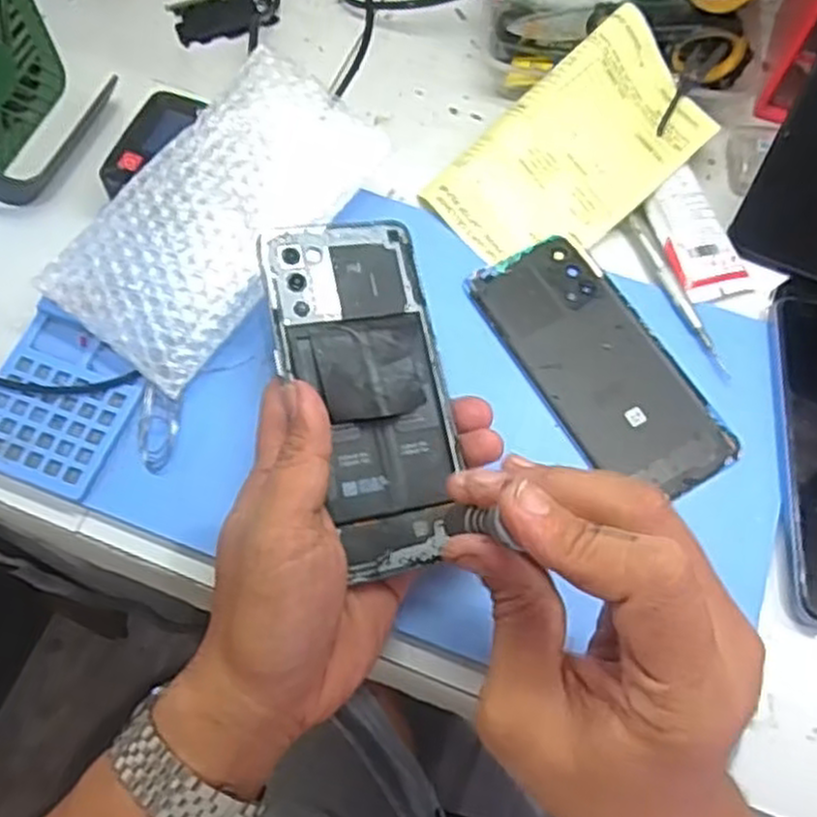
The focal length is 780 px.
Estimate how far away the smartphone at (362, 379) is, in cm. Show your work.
Edge pixels: (325, 226), (406, 570)
Physical size across the line of sight: about 15.3 cm
Size in pixels = sqrt((406 - 325)^2 + (570 - 226)^2) = 353 px
Depth = focal length * physical size / size in pixels = 780 * 15.3 / 353 = 33.8 cm
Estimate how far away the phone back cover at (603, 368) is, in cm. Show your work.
Edge pixels: (509, 258), (693, 489)
Physical size across the line of sight: about 15.3 cm
Size in pixels = sqrt((693 - 509)^2 + (489 - 258)^2) = 295 px
Depth = focal length * physical size / size in pixels = 780 * 15.3 / 295 = 40.5 cm
